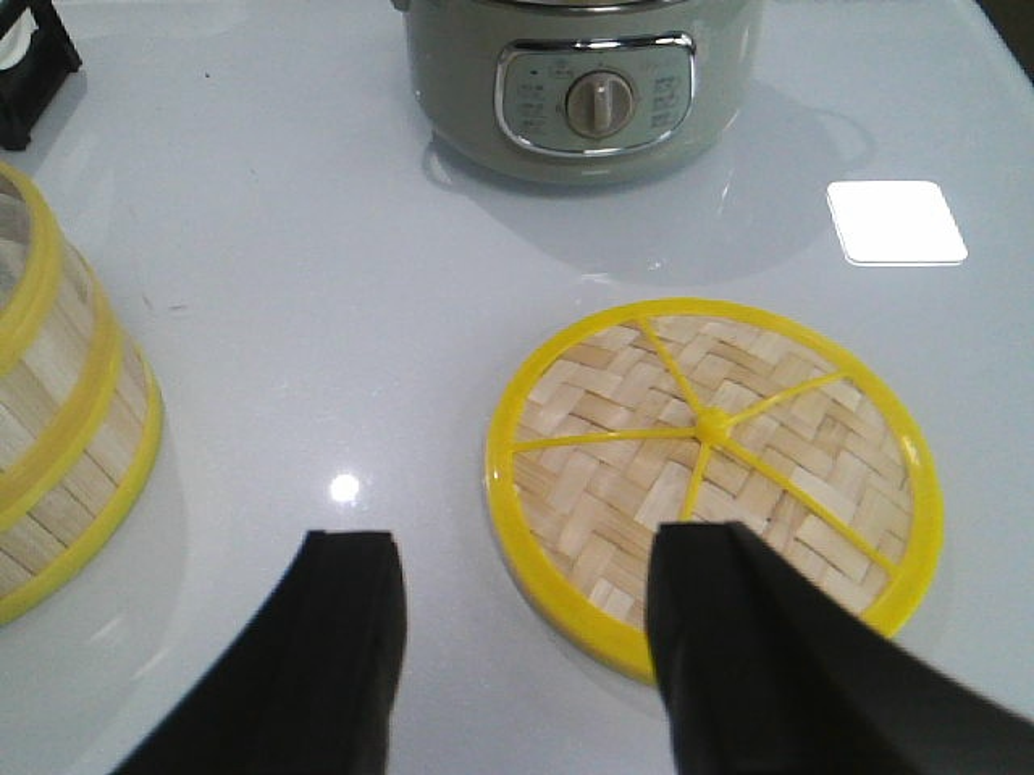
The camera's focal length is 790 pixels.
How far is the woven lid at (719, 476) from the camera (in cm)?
40.2
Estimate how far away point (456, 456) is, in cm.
43.4
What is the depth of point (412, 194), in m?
0.57
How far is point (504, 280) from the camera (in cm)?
51.6
